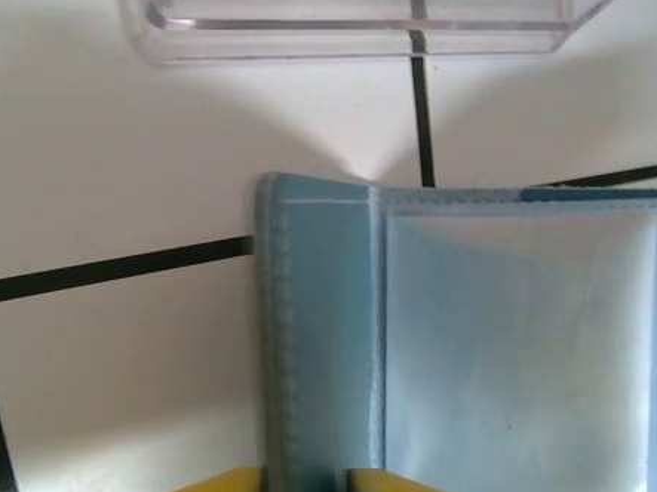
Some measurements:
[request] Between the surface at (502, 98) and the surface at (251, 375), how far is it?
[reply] 90mm
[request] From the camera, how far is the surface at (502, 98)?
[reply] 148mm
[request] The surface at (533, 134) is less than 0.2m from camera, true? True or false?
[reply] true
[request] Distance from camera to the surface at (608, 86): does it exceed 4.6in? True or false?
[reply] true
